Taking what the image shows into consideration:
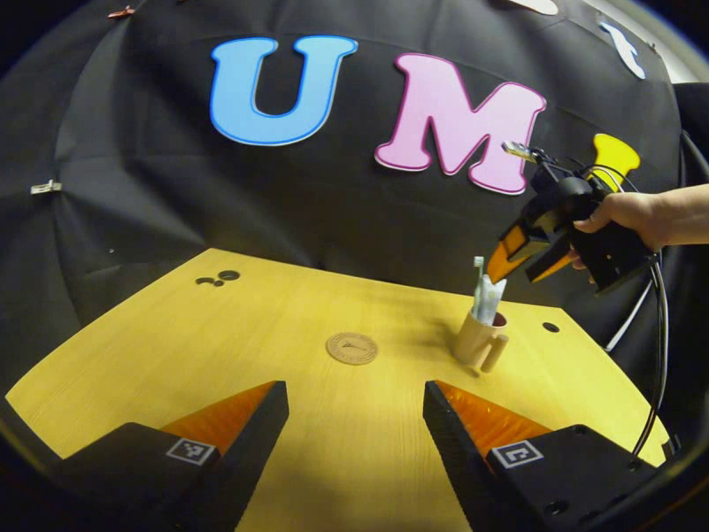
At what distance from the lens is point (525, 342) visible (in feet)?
1.781

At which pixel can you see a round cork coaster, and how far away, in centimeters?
(351, 348), 46.5 centimeters

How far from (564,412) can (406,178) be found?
0.614 meters

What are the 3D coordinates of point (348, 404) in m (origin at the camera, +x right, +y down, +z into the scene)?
(-0.009, 0.213, 0.340)

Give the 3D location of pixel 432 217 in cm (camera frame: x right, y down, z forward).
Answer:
(17.9, -12.7, 62.6)

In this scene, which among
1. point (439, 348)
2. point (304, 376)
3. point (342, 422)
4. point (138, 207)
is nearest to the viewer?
point (342, 422)

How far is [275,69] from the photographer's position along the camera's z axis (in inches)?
17.52

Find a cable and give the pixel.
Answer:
(663, 352)

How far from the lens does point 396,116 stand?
497 mm

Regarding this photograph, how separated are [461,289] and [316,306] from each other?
405mm

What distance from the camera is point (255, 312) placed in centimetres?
51.2

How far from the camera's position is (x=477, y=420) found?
0.102m

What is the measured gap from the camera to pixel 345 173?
57.5 cm

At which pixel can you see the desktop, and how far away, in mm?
(289, 317), 520 mm

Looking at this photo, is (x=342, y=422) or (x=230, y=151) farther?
(x=230, y=151)

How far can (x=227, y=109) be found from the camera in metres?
0.484

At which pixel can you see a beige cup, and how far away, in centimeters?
(477,341), 42.9 centimeters

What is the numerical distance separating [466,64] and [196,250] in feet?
2.786

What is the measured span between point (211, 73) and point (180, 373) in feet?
2.245

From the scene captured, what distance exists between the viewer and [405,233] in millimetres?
655

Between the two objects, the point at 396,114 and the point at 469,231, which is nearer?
the point at 396,114
